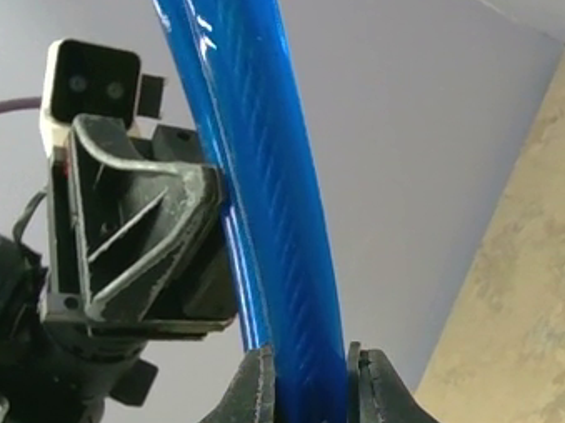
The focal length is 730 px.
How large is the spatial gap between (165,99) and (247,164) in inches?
29.41

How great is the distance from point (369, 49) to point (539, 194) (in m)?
0.267

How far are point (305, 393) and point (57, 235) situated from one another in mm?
216

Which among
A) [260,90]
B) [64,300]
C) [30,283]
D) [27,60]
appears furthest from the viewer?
[27,60]

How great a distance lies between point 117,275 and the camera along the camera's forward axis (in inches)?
11.20

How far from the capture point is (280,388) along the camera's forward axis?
12.0 centimetres

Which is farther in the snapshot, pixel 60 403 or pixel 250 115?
pixel 60 403

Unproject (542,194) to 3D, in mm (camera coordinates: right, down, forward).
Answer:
(273, -18, 741)

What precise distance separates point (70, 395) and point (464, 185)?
1.992ft

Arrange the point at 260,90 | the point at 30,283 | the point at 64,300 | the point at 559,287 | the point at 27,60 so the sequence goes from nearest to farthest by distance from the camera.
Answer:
1. the point at 260,90
2. the point at 64,300
3. the point at 30,283
4. the point at 559,287
5. the point at 27,60

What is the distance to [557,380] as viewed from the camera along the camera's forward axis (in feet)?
1.837

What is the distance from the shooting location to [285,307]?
11.5 centimetres

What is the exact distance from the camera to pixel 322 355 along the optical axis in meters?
0.118

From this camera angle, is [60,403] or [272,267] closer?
[272,267]

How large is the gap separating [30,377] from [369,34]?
614 mm

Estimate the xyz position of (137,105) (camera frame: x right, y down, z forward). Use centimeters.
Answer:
(-7.4, -5.5, 38.0)

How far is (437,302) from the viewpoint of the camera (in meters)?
0.862

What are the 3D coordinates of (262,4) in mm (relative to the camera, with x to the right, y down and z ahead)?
(-3, -29, 102)

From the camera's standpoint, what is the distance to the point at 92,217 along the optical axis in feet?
0.997

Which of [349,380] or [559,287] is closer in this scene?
[349,380]

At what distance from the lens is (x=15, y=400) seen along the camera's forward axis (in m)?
0.377

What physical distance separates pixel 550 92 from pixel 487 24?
0.116m

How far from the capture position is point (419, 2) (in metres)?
0.868
